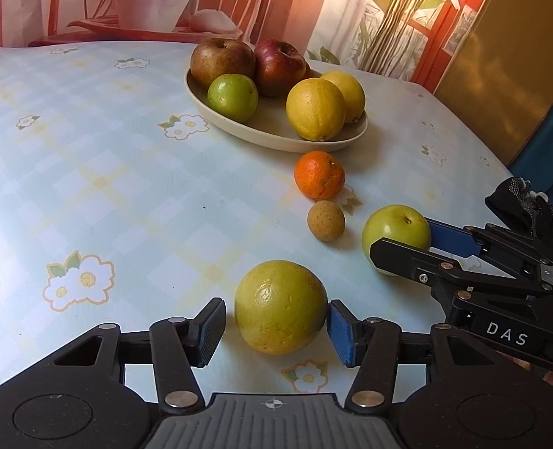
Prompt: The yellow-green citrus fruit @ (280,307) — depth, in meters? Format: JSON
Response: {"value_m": 0.127}

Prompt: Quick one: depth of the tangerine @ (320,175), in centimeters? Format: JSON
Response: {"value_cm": 23.0}

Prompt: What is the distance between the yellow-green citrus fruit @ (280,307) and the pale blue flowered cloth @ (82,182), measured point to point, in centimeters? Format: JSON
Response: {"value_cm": 17.2}

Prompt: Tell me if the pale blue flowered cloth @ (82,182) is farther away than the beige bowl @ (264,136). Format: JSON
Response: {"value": false}

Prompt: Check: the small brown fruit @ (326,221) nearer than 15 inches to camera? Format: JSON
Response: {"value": true}

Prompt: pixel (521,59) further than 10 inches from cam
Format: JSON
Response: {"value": true}

